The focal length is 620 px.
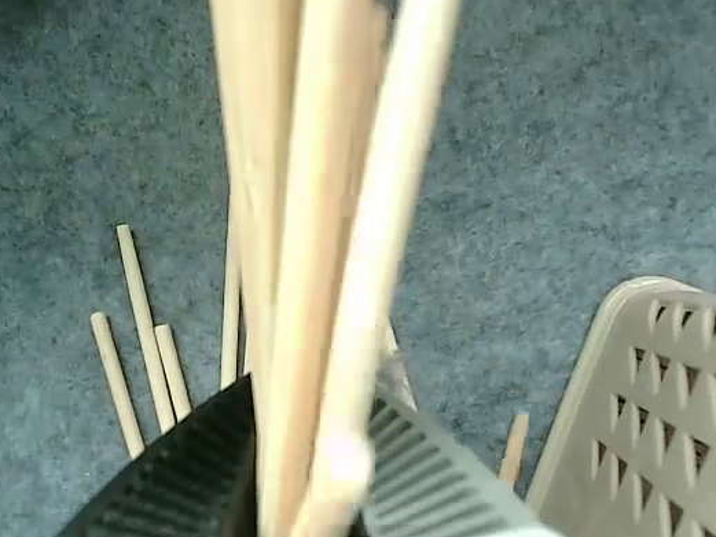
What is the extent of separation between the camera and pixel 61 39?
224 millimetres

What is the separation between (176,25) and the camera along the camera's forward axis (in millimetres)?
223

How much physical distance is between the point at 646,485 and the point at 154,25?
0.705ft

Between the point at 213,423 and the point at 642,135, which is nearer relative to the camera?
the point at 213,423

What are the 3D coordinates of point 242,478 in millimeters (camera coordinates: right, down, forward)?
(-18, 34, 98)

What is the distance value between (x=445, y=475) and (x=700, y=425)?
0.087m

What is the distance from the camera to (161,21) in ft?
0.732

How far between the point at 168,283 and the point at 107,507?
0.146m

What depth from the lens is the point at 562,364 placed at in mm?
226

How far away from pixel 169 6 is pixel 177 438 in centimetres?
17.5

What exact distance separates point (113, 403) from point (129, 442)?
16mm

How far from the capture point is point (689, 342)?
0.559 ft

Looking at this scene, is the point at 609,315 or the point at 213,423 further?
the point at 609,315

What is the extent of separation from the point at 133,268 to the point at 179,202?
0.029m

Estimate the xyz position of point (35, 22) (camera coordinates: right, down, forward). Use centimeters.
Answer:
(-11.7, -8.9, 22.3)

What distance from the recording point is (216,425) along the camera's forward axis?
11.1cm

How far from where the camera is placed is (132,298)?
225 mm

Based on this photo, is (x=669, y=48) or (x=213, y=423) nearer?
(x=213, y=423)

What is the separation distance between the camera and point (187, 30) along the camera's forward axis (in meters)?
0.223

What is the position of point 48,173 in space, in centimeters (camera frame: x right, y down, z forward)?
(-11.4, -3.5, 22.5)

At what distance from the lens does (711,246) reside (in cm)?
22.5
